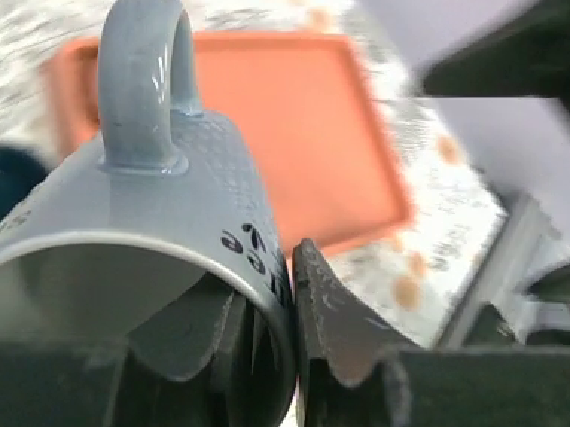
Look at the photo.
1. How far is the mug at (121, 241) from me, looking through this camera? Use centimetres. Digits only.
9.7
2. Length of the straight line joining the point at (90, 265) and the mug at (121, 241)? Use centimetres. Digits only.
5.1
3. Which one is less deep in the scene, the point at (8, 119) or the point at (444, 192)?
point at (8, 119)
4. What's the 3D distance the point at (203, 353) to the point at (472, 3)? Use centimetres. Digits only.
73.7
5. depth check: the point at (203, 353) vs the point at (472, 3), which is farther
point at (472, 3)
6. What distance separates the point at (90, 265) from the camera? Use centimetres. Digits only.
14.2
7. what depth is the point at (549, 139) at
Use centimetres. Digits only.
77.3
